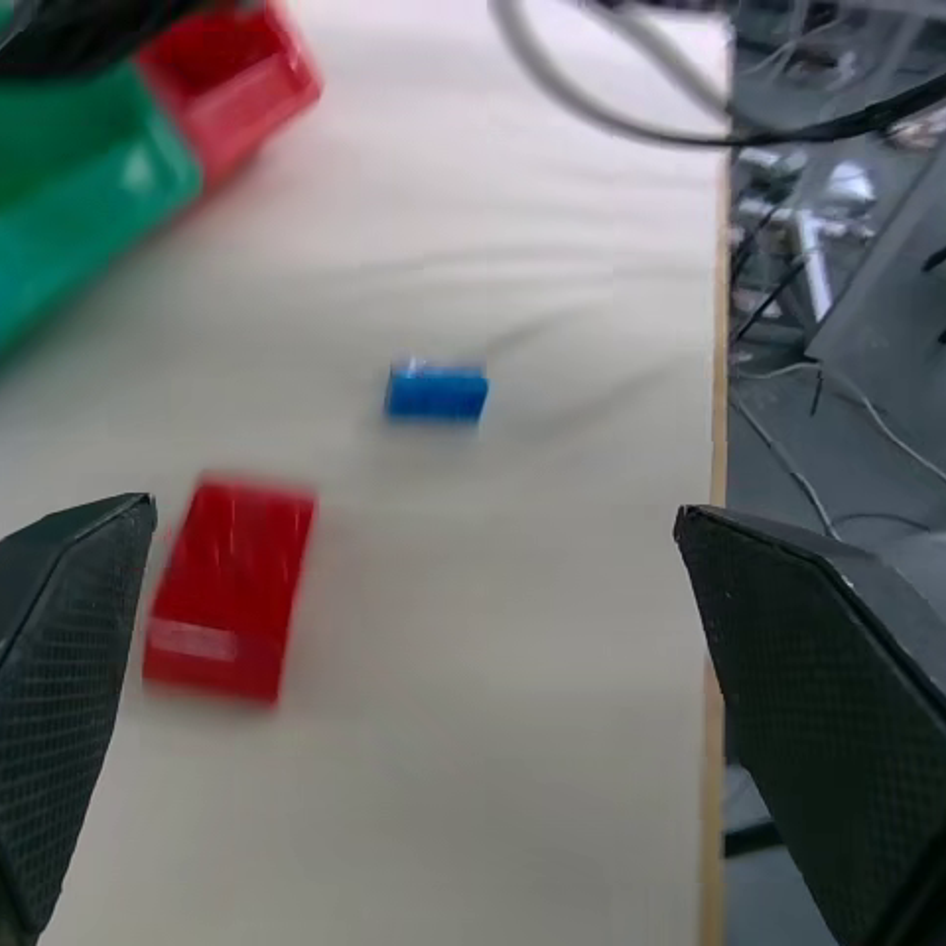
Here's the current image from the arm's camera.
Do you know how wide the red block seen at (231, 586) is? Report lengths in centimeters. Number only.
3.2
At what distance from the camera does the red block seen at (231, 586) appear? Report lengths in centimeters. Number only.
18.1
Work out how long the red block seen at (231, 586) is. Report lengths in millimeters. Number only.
52
